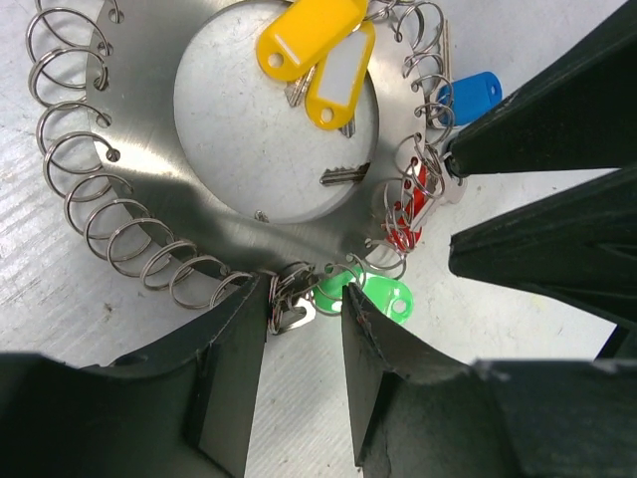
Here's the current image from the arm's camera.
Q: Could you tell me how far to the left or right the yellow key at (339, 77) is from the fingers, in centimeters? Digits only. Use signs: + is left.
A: -1.4
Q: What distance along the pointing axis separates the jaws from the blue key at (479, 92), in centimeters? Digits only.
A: 10.7
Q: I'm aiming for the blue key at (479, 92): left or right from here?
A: right
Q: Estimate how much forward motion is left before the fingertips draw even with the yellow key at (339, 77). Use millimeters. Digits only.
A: 78
